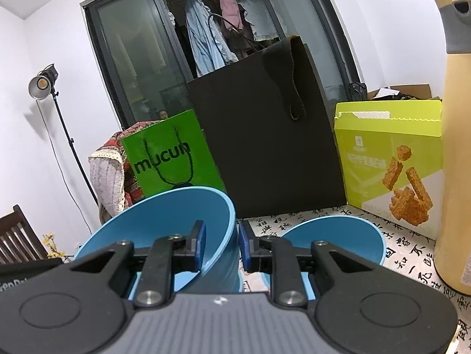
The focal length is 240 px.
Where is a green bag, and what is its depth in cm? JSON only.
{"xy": [169, 155], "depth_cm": 52.2}
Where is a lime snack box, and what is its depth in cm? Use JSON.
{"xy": [390, 143], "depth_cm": 28.8}
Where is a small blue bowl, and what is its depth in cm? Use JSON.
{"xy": [355, 234], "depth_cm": 28.6}
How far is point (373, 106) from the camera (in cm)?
31.2
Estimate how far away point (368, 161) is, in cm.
34.7
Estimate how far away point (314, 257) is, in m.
0.082
